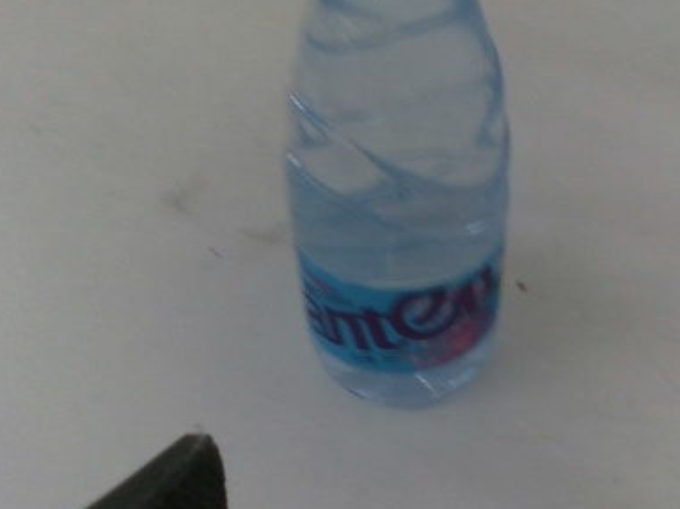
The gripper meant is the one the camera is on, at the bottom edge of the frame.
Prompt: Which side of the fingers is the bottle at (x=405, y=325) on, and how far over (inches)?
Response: 0.5 in to the left

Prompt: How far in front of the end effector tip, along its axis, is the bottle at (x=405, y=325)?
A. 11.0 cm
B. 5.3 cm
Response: A

